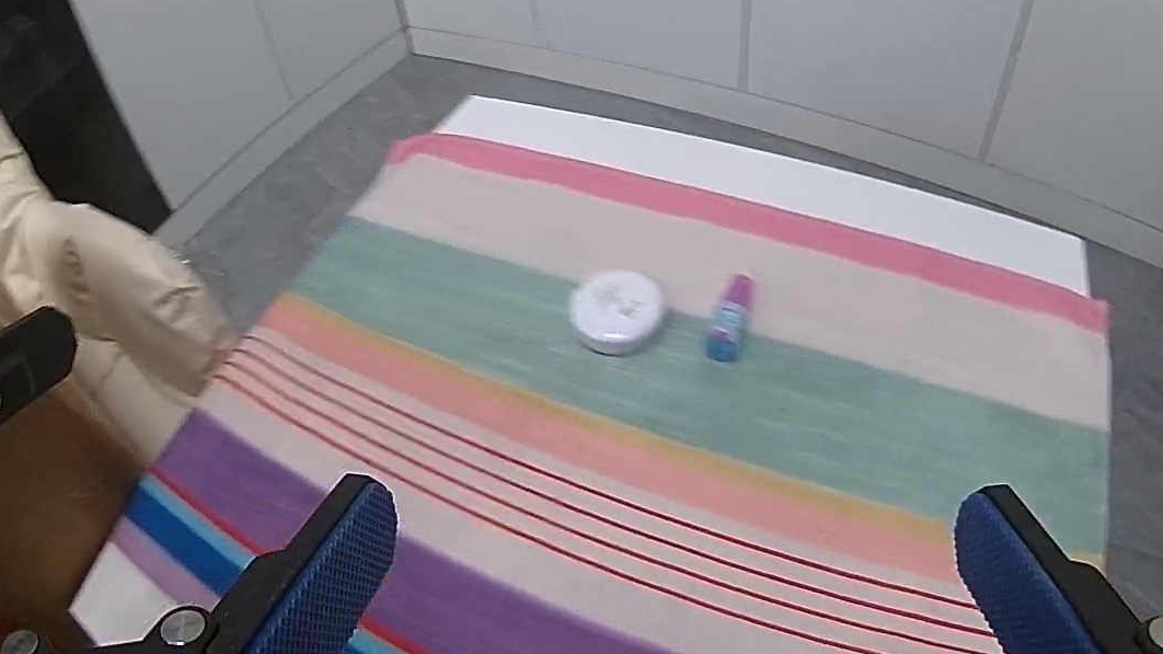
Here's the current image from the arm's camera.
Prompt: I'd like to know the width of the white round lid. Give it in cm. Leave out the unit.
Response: 5.7

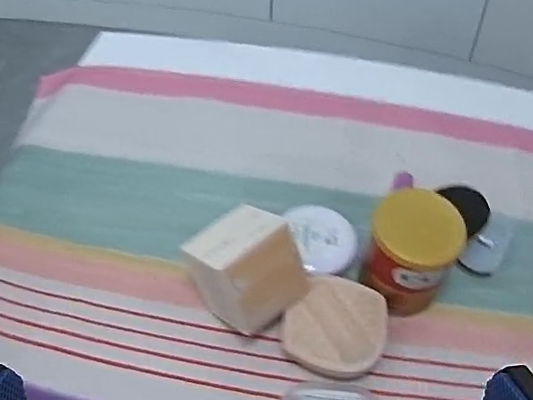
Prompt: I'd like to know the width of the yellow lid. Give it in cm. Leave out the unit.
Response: 5.7

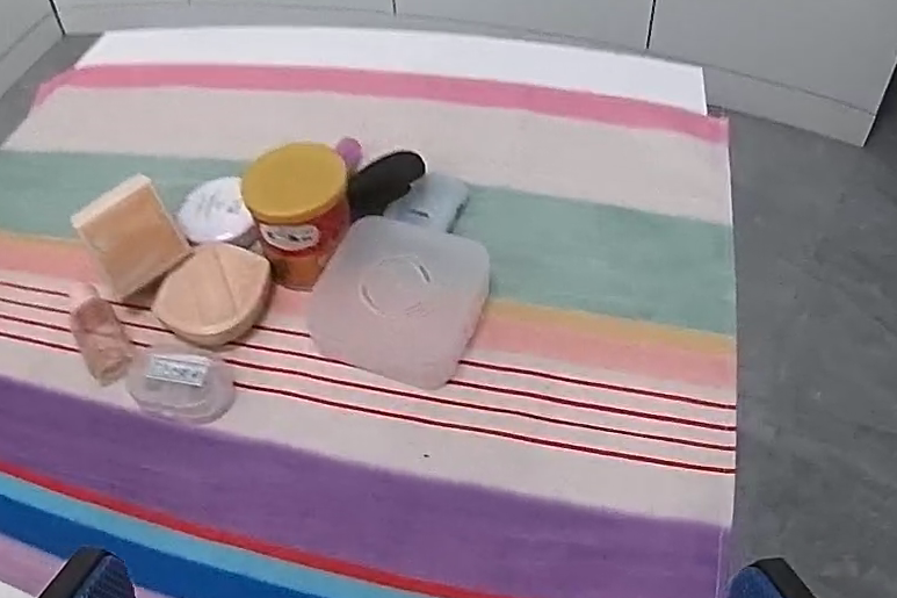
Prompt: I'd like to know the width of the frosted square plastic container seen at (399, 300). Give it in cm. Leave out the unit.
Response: 8.6

